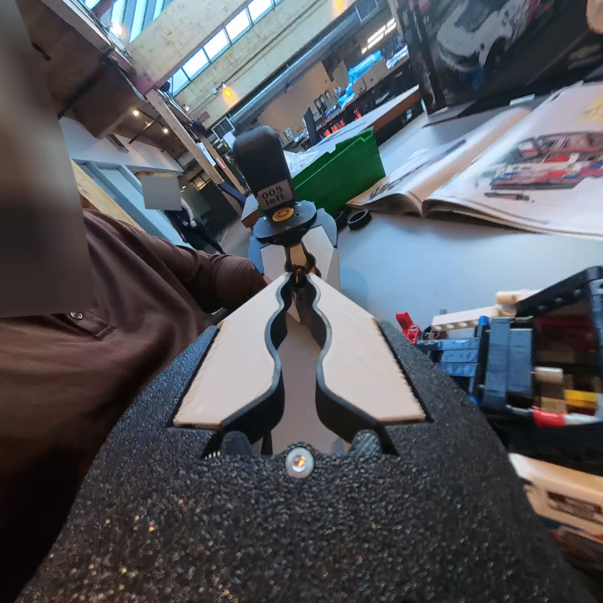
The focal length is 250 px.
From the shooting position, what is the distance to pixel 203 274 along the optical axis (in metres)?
0.484

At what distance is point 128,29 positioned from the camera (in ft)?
13.478

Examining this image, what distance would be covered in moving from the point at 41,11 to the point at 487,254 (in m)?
5.122

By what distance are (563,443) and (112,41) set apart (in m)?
5.806

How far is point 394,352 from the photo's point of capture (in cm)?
8.4

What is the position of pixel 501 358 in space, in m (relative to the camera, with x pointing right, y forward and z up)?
(0.092, 0.116, -0.026)

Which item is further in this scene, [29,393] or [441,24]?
[441,24]

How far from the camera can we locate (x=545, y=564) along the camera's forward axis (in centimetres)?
4.2

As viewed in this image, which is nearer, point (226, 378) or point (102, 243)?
point (226, 378)

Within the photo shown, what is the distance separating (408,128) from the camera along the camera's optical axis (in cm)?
78.3

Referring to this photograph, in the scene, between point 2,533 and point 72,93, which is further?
point 72,93

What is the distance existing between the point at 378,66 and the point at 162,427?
143.72 inches

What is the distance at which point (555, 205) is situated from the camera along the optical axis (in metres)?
0.225

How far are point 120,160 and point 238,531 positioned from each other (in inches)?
240.43

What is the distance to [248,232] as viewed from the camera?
471.1 centimetres

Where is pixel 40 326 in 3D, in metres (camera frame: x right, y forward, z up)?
(-0.274, 0.266, -0.027)

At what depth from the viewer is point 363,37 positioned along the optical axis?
16.287ft

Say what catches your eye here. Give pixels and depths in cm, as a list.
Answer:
- open instruction book (489, 182): 27.1 cm
